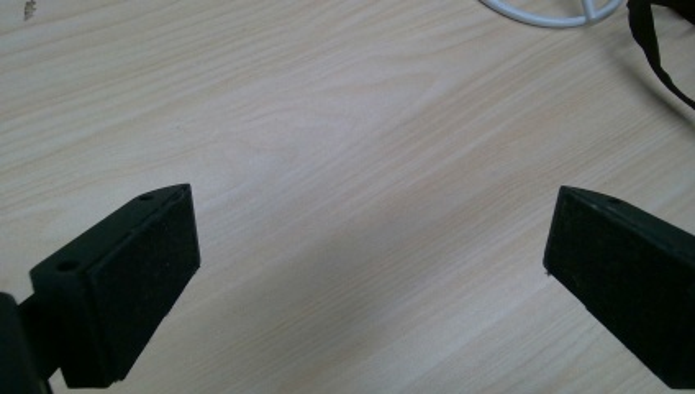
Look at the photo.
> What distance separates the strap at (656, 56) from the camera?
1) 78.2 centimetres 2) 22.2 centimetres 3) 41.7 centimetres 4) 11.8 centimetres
2
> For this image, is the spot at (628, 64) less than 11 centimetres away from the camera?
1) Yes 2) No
2
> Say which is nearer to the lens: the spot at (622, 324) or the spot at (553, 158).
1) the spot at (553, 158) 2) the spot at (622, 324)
2
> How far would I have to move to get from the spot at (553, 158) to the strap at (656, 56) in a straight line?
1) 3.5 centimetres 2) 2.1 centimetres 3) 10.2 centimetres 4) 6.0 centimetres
3
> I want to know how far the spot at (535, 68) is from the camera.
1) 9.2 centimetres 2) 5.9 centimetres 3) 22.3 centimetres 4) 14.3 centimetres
3
